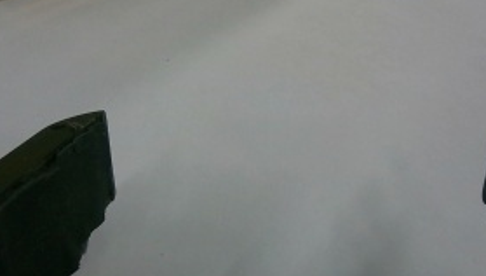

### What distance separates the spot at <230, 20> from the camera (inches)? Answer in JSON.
{"result_in": 9.3}

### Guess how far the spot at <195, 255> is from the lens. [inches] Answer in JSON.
{"result_in": 5.6}

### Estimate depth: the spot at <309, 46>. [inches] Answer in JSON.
{"result_in": 8.8}

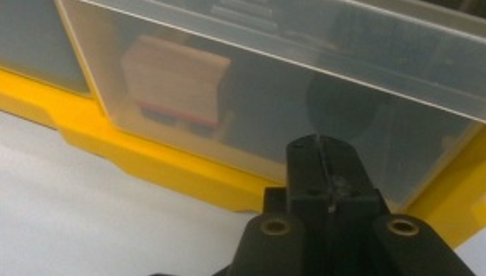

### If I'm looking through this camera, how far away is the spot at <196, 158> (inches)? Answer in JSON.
{"result_in": 5.5}

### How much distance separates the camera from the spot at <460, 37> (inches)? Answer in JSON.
{"result_in": 2.6}

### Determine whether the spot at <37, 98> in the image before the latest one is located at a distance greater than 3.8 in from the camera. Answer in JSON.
{"result": true}

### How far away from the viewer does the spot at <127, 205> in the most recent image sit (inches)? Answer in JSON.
{"result_in": 6.1}

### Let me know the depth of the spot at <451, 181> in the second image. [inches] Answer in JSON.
{"result_in": 3.8}

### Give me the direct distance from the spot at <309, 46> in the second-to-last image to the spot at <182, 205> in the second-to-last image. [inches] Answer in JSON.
{"result_in": 4.9}

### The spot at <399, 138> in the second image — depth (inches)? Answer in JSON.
{"result_in": 3.2}

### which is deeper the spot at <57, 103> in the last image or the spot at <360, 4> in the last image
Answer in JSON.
{"result": "spot at <57, 103> in the last image"}

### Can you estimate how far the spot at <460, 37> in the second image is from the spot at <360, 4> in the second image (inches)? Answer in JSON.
{"result_in": 0.8}

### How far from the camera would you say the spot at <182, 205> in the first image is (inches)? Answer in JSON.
{"result_in": 6.1}

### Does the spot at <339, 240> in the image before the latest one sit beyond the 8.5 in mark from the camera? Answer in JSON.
{"result": false}

